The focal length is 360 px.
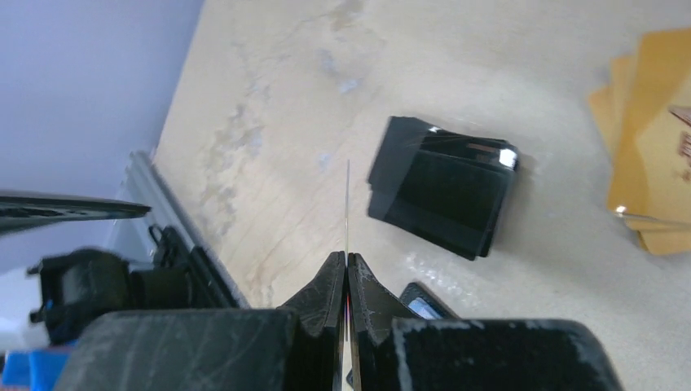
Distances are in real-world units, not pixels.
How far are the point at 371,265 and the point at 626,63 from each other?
0.20 m

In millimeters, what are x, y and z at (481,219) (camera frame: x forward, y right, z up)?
(205, 75, -11)

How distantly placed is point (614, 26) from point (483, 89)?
0.07 m

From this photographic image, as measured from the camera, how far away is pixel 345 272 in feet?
0.38

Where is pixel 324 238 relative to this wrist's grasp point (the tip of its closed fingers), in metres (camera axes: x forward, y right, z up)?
(0.169, -0.023, -0.008)

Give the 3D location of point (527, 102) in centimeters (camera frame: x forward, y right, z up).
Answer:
(21.8, 10.9, 6.1)

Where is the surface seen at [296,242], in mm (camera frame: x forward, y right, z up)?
(340, -54, -40)

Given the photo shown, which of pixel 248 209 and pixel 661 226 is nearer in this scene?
pixel 661 226

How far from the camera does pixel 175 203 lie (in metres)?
0.51

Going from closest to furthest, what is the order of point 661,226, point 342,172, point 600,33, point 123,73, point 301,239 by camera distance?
point 661,226 → point 600,33 → point 342,172 → point 301,239 → point 123,73

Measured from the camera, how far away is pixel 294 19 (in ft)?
1.20

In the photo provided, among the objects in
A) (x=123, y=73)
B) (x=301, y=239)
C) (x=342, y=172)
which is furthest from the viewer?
(x=123, y=73)

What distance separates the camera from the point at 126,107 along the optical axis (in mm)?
544

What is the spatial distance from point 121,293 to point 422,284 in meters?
0.30

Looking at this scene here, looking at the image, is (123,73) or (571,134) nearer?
(571,134)

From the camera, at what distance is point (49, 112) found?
48.7 centimetres

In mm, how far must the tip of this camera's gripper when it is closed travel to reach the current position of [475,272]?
119

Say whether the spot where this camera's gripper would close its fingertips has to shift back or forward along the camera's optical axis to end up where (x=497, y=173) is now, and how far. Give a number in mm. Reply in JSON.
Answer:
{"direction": "forward", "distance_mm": 53}

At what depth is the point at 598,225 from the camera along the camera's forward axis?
191 millimetres

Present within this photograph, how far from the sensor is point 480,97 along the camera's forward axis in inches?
9.31

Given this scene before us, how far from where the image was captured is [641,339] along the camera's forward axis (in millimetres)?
176

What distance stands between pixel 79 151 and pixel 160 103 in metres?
0.14

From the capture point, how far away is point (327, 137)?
1.062 ft

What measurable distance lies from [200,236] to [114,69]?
284mm

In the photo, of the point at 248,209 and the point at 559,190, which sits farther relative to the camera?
the point at 248,209

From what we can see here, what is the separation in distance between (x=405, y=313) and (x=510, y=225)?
0.16 meters

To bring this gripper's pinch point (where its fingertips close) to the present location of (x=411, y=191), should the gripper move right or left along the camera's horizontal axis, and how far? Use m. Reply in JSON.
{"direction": "right", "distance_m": 0.041}
